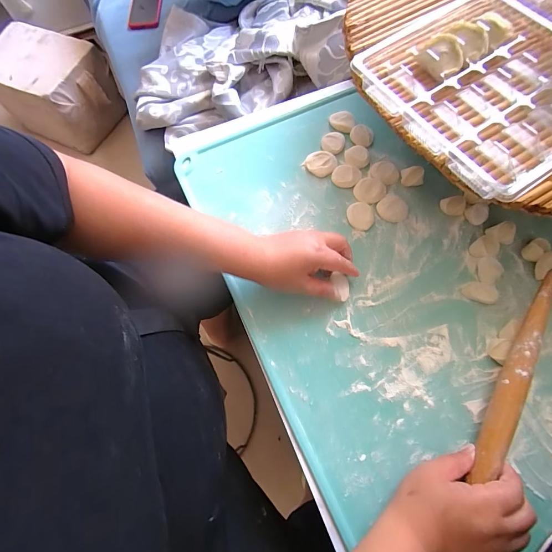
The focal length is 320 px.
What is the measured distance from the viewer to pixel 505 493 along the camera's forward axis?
0.881 feet

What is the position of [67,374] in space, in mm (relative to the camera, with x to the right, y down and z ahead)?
(-112, 53, 171)

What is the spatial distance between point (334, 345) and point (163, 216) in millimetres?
235

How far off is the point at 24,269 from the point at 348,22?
17.50 inches

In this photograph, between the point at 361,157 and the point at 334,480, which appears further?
the point at 361,157

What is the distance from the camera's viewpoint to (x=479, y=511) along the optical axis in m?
0.263

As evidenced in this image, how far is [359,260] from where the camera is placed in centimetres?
40.5

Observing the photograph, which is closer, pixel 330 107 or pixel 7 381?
pixel 7 381

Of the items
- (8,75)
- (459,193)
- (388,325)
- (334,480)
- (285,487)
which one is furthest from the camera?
(8,75)

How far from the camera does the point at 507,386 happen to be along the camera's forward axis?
32.1 centimetres

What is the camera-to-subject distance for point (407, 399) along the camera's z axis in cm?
34.9

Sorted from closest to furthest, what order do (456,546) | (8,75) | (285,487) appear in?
(456,546)
(285,487)
(8,75)

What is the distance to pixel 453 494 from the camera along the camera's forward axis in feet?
0.907

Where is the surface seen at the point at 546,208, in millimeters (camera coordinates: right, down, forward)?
(251, -63, 295)

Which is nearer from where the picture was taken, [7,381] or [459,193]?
[7,381]

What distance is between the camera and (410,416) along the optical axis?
1.125ft

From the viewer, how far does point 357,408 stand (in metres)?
0.347

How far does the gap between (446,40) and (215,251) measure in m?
0.325

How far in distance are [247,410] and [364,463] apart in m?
0.605

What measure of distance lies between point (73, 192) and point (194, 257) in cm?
12.1

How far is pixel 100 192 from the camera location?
11.72 inches

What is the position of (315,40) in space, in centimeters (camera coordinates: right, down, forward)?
(6.6, -40.0, 54.0)

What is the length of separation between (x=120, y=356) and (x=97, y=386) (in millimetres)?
26
